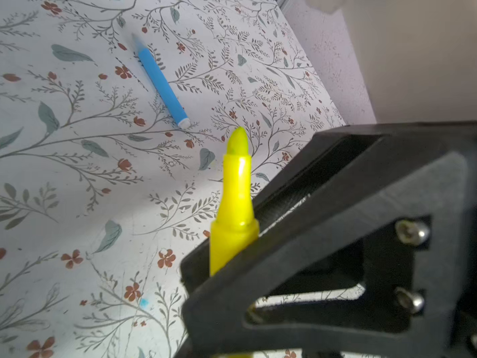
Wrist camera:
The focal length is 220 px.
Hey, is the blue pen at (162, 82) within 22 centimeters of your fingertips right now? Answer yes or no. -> no
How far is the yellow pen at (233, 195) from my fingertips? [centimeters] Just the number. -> 5.9
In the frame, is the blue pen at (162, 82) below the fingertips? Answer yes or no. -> no
